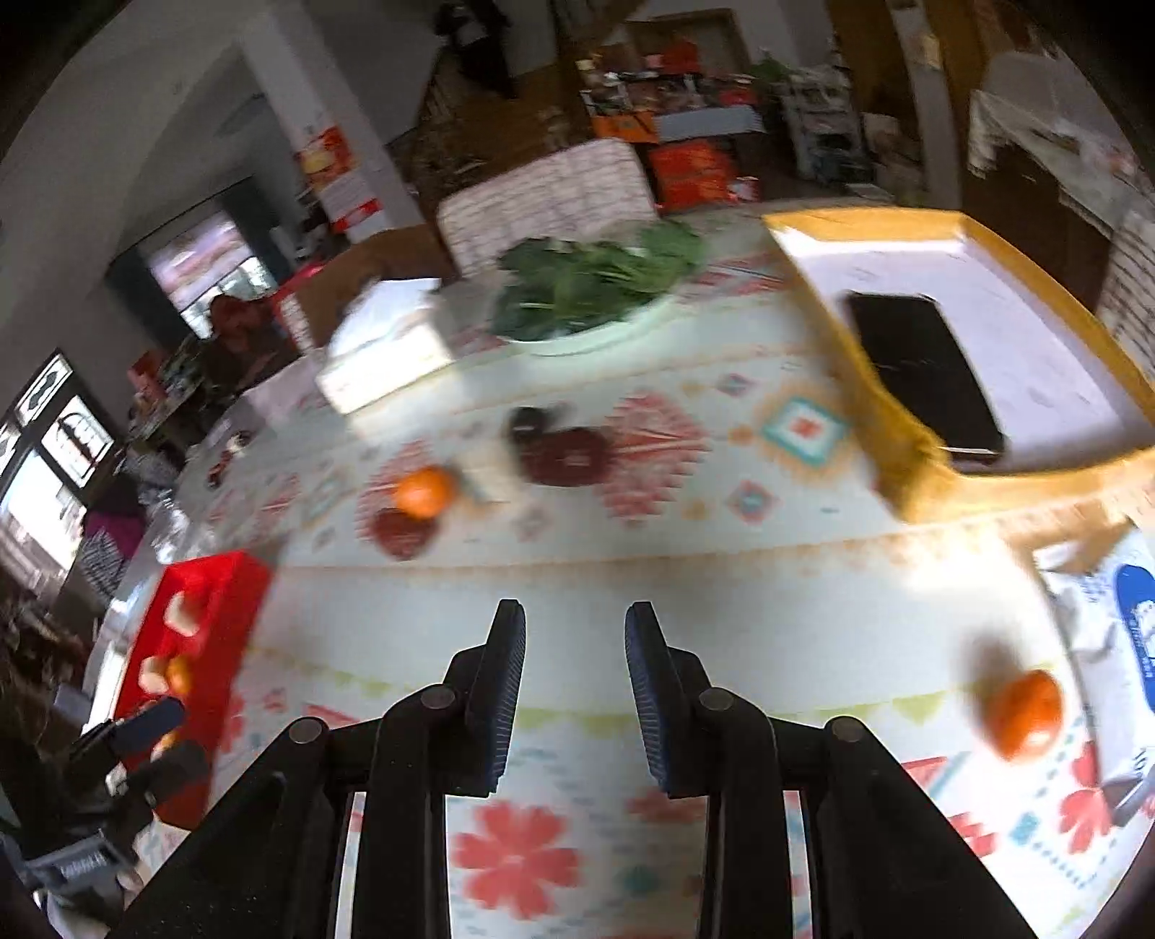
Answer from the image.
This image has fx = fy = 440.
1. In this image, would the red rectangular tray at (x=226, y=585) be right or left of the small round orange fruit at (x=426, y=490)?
left
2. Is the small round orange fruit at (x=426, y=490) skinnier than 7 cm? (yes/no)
yes
